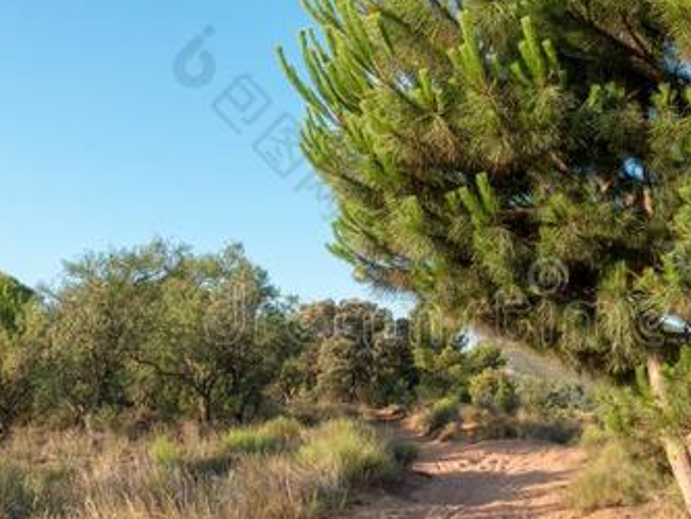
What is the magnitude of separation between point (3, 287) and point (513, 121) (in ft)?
99.7

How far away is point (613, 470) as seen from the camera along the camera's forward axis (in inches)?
344

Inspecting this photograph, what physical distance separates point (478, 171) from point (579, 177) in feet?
2.55

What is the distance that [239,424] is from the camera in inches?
844

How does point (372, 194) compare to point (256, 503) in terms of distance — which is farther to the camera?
point (256, 503)

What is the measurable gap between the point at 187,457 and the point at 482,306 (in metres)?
8.48

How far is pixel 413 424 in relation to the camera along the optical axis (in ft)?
86.0

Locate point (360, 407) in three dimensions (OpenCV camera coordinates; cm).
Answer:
(62, 603, 3021)

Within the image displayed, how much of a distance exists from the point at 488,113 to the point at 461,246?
1.00 metres

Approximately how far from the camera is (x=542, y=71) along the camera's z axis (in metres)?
4.70

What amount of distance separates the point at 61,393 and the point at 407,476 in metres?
10.1

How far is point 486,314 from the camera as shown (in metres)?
5.62

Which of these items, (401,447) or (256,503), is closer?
(256,503)

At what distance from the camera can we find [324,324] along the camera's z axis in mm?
42993

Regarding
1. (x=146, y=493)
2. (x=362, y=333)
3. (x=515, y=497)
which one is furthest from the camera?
(x=362, y=333)

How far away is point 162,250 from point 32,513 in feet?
50.4

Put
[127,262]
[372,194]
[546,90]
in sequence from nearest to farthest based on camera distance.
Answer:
[546,90] < [372,194] < [127,262]

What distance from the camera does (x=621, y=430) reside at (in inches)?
204

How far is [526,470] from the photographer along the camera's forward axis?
15.5 m

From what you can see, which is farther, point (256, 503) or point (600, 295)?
point (256, 503)

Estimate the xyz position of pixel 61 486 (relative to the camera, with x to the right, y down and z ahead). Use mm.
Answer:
(-3174, 2582, 8823)

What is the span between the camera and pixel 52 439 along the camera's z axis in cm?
1515

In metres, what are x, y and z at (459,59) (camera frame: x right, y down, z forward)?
(0.74, -1.27, 4.79)
